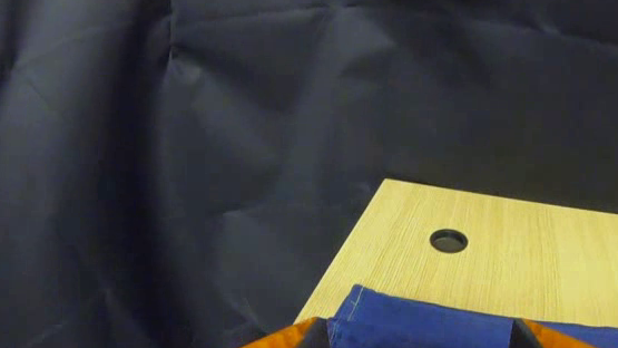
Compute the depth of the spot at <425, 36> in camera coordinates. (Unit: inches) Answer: 17.3 inches.
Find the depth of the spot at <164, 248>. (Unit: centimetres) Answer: 60.4 centimetres.
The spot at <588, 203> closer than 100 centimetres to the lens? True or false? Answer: True.
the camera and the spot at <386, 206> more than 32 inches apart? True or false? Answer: False.
